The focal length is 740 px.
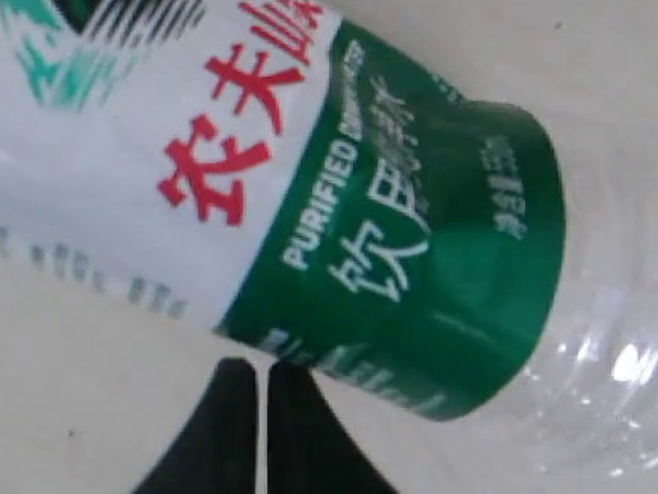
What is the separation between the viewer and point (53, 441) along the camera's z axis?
16.5 centimetres

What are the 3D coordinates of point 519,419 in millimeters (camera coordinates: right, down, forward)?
(42, 38, 171)

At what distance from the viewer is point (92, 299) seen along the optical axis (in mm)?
163

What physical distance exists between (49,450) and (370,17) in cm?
11.9

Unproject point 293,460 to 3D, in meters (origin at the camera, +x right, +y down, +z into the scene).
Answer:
(-0.004, 0.025, 0.088)

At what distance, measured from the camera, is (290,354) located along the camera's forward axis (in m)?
0.105

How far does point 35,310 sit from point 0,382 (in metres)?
0.018

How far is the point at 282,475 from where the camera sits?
0.305 feet

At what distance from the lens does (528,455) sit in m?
0.172

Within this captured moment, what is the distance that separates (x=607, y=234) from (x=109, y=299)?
110 millimetres

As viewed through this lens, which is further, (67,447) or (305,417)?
(67,447)

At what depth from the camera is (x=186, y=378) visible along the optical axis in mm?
166

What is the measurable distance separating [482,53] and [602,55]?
2.6 centimetres

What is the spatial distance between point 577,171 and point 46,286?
0.392ft

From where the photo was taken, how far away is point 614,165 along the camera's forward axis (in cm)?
16.8

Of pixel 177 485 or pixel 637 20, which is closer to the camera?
pixel 177 485

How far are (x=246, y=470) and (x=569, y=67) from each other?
12.0 centimetres

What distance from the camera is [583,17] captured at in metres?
0.165

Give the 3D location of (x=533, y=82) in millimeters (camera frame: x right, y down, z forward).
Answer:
(44, -36, 165)

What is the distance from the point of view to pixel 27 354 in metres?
0.163

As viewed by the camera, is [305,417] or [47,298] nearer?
[305,417]
